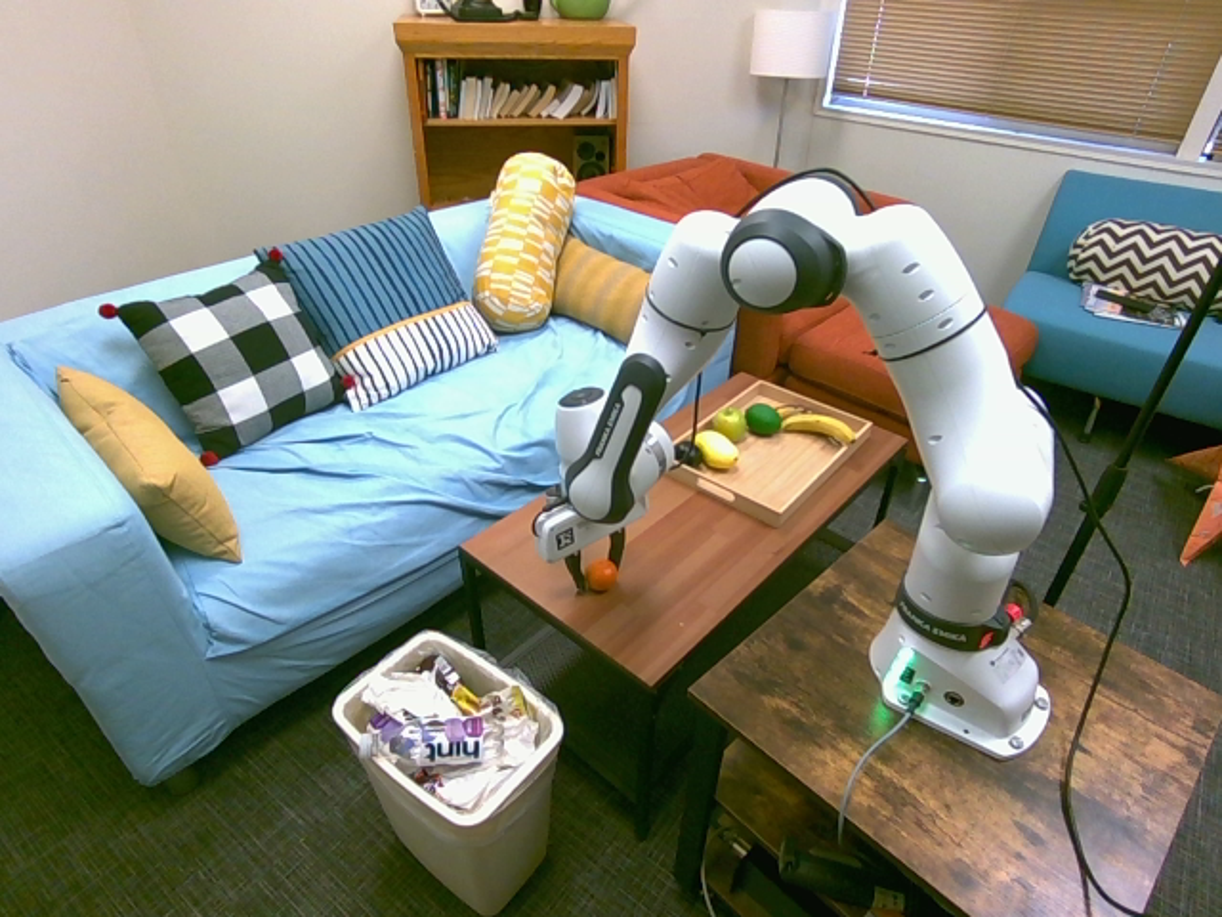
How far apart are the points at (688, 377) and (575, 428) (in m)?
0.21
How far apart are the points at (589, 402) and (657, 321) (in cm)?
19.7
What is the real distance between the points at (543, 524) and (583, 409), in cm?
19.4
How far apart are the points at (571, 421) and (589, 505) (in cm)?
13.1
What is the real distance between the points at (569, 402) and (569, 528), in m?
0.20
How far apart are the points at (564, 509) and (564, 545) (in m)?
0.06
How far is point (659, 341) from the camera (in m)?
0.91
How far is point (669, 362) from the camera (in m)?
0.90
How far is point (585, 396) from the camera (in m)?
1.08
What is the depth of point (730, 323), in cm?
91.0
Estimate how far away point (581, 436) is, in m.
1.07
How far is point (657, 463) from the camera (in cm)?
103.7
